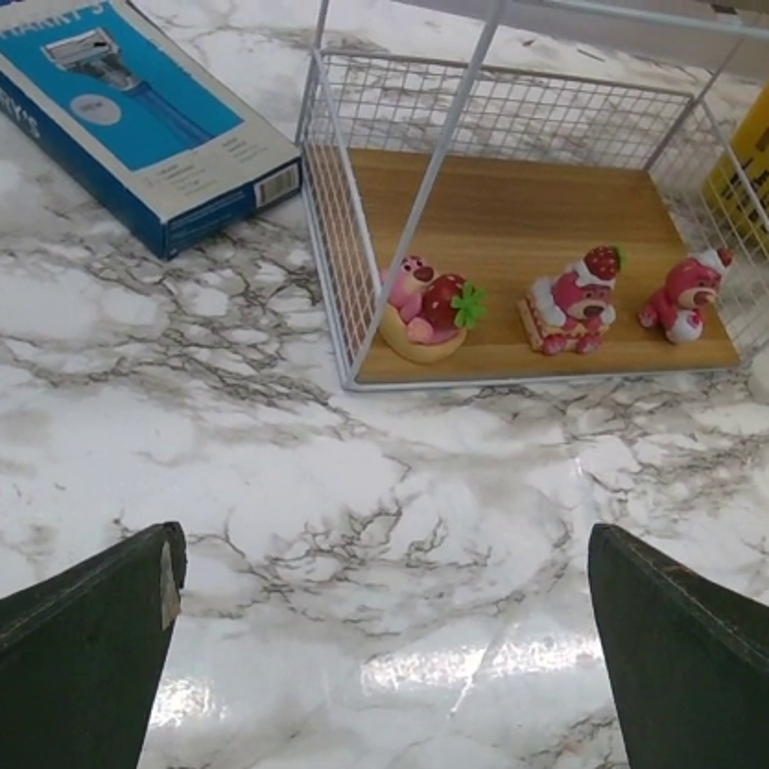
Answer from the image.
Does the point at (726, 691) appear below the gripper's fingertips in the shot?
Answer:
Yes.
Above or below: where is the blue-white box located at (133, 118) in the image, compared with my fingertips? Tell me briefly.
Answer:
The blue-white box located at (133, 118) appears above the fingertips in the image.
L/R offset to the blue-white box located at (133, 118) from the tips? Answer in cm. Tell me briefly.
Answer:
Should be 16.5cm left.
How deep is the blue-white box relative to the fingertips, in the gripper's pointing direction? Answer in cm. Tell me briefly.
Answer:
Something like 35.7cm.
